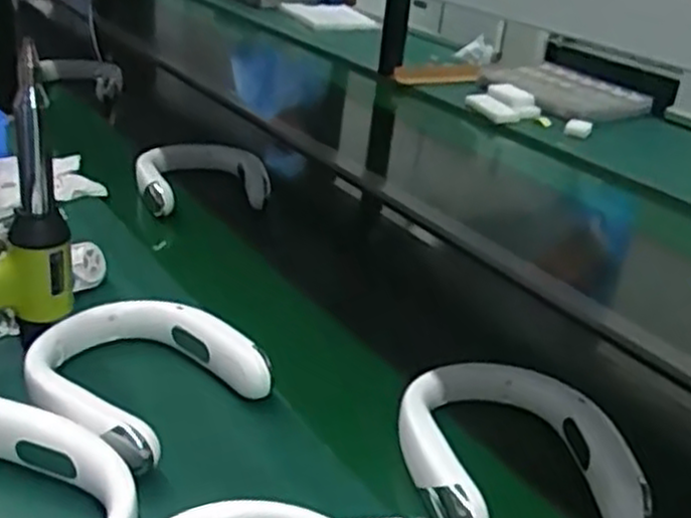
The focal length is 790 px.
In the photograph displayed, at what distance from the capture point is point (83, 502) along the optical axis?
1.983ft

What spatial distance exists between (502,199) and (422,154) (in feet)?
1.054

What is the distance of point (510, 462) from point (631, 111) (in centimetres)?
125.2

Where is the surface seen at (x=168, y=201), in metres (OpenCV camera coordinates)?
(-0.250, -0.081, 1.095)

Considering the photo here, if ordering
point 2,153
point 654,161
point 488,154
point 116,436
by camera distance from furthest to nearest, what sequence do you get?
point 488,154 > point 654,161 > point 2,153 > point 116,436

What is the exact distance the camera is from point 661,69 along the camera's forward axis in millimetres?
1835

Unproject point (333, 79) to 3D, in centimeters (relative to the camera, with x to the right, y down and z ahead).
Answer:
(-4.1, -57.5, 254.0)

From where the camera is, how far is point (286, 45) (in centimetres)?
254.5

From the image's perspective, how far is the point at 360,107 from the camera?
6.883ft

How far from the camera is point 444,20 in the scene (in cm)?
247.9

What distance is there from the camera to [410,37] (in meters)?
2.178

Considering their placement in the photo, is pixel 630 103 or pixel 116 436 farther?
pixel 630 103

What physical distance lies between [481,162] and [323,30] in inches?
26.21

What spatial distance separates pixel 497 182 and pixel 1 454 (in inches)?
68.46

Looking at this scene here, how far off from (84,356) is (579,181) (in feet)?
5.704

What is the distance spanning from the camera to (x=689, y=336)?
177.4 centimetres

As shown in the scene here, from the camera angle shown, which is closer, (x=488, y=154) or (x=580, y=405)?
(x=580, y=405)

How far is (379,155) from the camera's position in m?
2.098

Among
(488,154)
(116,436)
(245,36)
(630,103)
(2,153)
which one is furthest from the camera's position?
(245,36)

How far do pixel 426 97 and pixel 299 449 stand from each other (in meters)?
1.214

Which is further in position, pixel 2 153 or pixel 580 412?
pixel 2 153

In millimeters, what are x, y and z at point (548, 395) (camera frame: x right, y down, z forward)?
(202, 137, 800)

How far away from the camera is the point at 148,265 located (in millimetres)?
1062
